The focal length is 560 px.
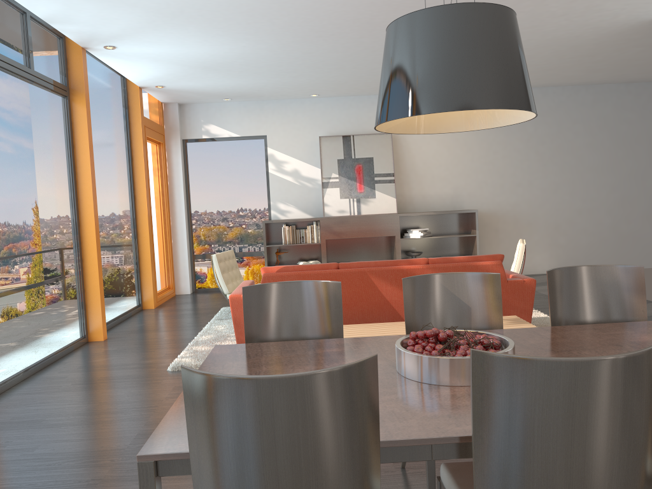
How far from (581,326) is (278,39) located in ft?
15.1

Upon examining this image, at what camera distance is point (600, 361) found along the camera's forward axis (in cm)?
124

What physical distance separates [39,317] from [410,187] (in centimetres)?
615

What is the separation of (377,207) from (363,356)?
22.9 feet

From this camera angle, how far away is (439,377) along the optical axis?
74.3 inches

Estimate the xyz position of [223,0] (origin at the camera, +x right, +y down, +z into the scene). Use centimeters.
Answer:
(-88, -206, 486)

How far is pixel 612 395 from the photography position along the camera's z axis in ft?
4.12

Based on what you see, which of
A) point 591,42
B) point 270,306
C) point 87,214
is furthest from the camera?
point 591,42

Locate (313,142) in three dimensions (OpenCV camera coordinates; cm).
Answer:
(-21, -162, 944)

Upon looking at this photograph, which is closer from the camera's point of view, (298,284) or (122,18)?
(298,284)

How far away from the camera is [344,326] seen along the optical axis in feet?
15.0

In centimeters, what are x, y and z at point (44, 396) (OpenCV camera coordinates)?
(-214, 119, 430)

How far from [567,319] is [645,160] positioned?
8182 mm

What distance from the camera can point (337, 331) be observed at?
2.71m

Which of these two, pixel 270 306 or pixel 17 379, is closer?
pixel 270 306

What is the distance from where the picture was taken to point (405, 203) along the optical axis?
9.53 m

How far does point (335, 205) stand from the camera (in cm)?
916

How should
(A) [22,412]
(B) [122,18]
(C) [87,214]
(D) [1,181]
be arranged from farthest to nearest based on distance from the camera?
(C) [87,214] → (B) [122,18] → (D) [1,181] → (A) [22,412]

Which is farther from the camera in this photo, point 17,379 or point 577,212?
point 577,212

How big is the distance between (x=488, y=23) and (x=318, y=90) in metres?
7.20

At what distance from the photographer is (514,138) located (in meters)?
9.51

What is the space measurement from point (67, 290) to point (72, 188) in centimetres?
108

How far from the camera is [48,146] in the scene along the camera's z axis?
5.51 meters
